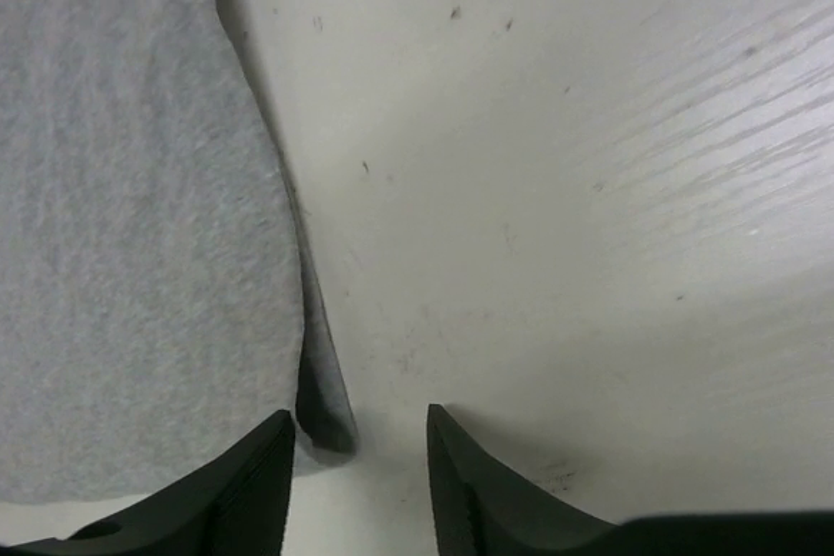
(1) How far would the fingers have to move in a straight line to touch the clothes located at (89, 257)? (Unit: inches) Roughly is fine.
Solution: 7 inches
